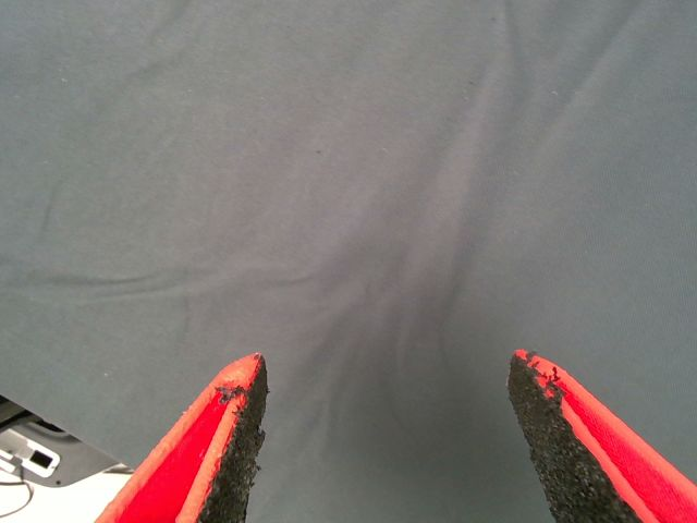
From where the picture was taken, the point at (384, 361) is about 21 cm away.
The distance between the camera and the point at (350, 387) comes out to 21 cm.
In this image, the depth of the point at (537, 347) is roughly 21 cm.
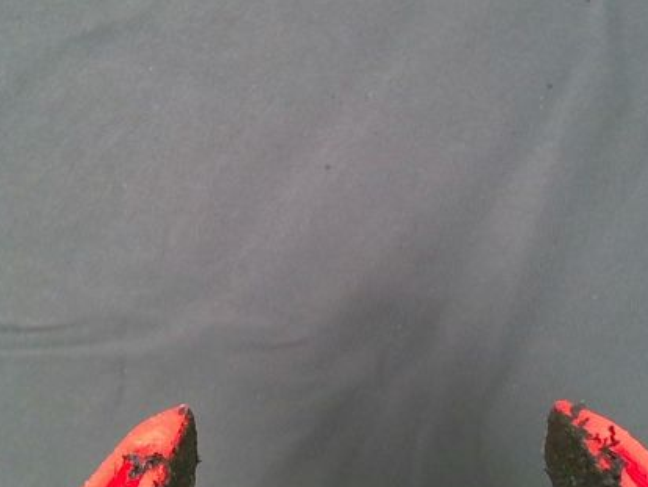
From where the picture was taken, the point at (518, 82) is about 19 cm away.
The distance between the camera and the point at (163, 260) comes out to 19 cm.
In this image, the depth of the point at (562, 373) is roughly 20 cm.
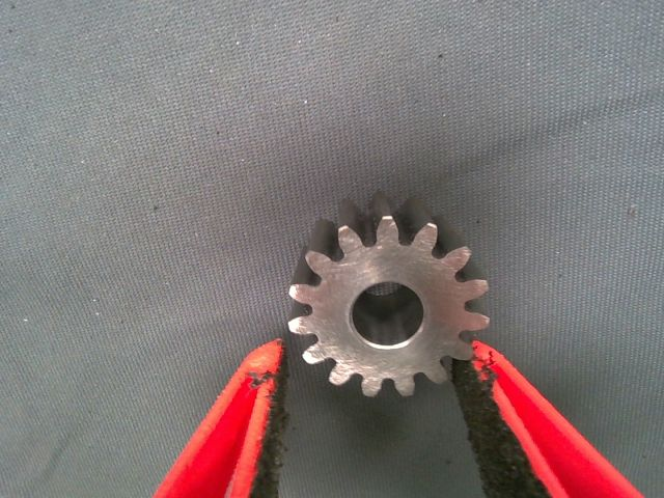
From where the picture was taken, the point at (519, 281) is about 10 cm away.
The distance between the camera and the point at (368, 454) comes out to 13 cm.
In this image, the depth of the point at (301, 389) is roughly 12 cm.
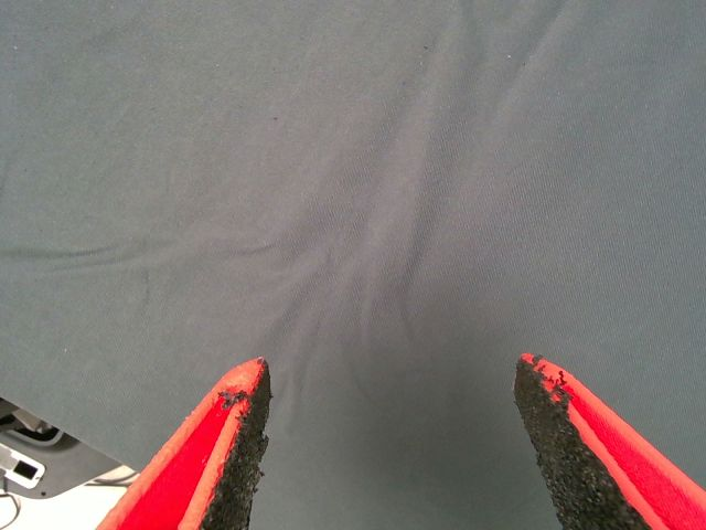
From where the picture was taken, the point at (560, 242) is about 20 cm away.
The distance between the camera and the point at (275, 81) comes out to 19 cm.
In this image, the depth of the point at (458, 154) is roughly 19 cm.
